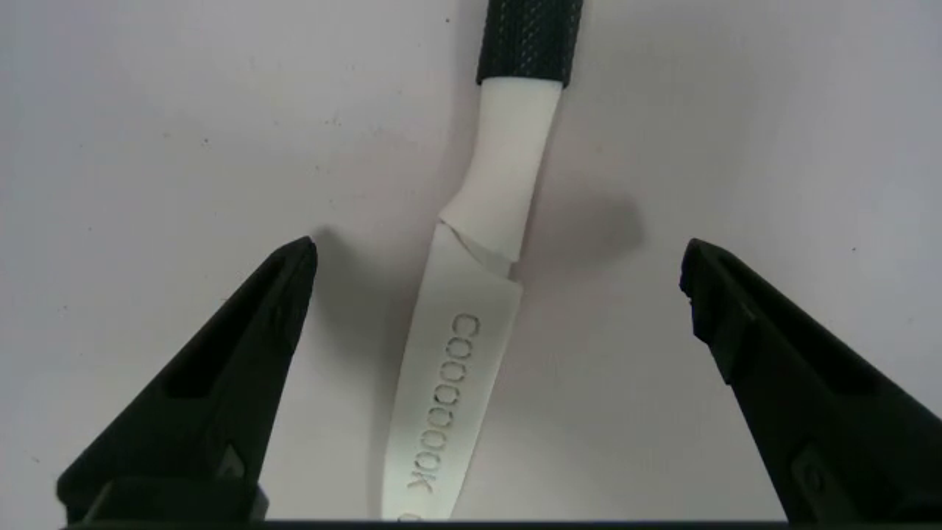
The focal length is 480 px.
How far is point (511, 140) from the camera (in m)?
0.119
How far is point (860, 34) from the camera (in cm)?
11.9
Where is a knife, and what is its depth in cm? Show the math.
Pixel: (468, 292)
Endpoints: (432, 247), (511, 266)
Size in pixels = √((511 - 432)² + (266 - 247)²) = 81 px
Real size ≈ 2.1 cm
Distance from the camera = focal length · real size / size in pixels = 480 · 2.1 / 81 = 12.4 cm
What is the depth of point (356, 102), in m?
0.123
